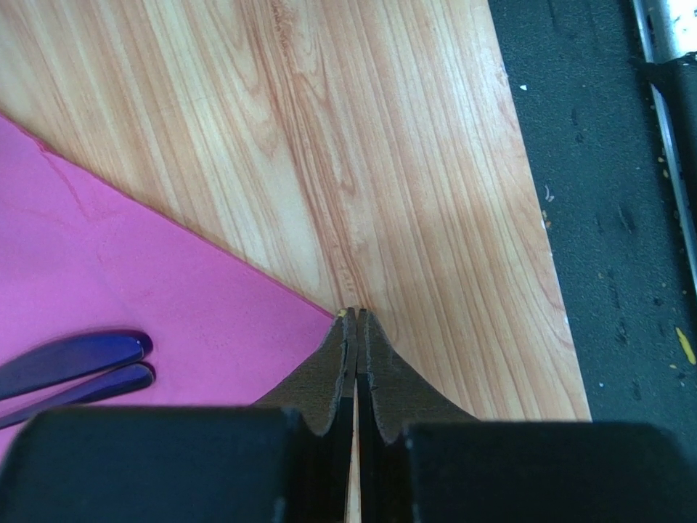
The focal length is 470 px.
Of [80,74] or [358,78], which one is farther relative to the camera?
[80,74]

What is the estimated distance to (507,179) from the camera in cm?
13.5

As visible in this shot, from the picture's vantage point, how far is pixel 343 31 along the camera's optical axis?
14.2 centimetres

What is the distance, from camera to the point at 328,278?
0.157 metres

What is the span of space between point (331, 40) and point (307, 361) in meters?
0.098

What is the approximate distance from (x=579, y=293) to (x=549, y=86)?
64mm

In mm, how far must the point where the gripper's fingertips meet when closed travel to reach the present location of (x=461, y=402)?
42

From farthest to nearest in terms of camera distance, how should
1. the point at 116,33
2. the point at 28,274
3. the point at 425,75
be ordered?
1. the point at 28,274
2. the point at 116,33
3. the point at 425,75

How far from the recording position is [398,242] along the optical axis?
14.8 centimetres

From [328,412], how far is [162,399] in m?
0.135

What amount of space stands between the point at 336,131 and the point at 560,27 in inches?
2.75

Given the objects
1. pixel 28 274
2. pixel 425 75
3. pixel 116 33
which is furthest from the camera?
pixel 28 274

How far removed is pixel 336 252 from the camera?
0.155 meters

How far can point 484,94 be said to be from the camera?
133 mm

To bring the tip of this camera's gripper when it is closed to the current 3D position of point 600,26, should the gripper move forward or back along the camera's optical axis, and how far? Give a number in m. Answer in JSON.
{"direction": "back", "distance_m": 0.022}

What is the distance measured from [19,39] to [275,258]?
12.8 cm

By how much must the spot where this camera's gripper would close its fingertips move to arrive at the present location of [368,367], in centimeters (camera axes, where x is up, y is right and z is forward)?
(-0.2, 0.1, -5.1)

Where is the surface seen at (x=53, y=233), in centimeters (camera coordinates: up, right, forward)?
(1.1, -11.5, 18.5)

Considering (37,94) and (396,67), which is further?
(37,94)

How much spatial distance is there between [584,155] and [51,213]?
7.50 inches

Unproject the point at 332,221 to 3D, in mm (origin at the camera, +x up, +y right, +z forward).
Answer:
(13, -5, 153)

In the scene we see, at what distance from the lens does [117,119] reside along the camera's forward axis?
171 mm

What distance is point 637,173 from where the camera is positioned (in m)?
0.135

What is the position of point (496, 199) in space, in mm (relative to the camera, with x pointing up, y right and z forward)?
(18, 43, 137)

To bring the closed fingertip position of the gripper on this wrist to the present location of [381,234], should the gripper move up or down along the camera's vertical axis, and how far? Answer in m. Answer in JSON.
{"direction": "up", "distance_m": 0.029}

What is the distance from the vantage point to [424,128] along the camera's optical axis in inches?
5.49

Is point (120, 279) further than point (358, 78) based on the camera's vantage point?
Yes
